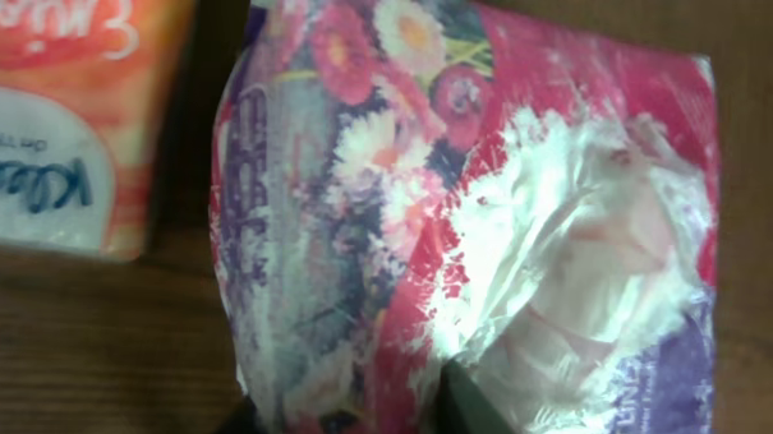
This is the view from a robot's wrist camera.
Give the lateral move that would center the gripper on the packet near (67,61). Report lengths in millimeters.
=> left 51 millimetres
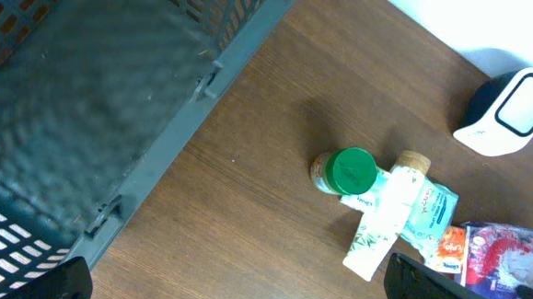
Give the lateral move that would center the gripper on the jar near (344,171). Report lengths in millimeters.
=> right 141 millimetres
